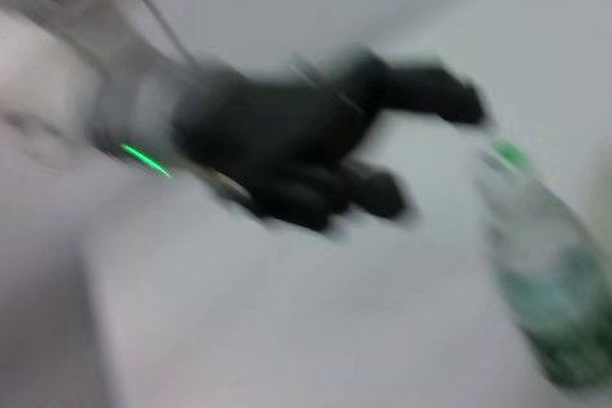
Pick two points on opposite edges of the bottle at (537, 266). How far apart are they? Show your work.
Real span ≈ 5.6 cm
Opposite edges: (498, 282), (595, 245)
Apparent span = √((595 − 498)² + (282 − 245)²) = 104 px
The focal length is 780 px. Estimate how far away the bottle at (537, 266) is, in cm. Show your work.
Depth = focal length × real span ÷ apparent span = 780 × 5.6 ÷ 104 = 42.0 cm
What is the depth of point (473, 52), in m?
0.85
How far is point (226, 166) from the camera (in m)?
0.39
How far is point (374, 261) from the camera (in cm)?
66.1
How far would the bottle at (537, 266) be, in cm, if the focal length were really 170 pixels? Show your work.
Depth = focal length × real span ÷ apparent span = 170 × 5.6 ÷ 104 = 9.2 cm
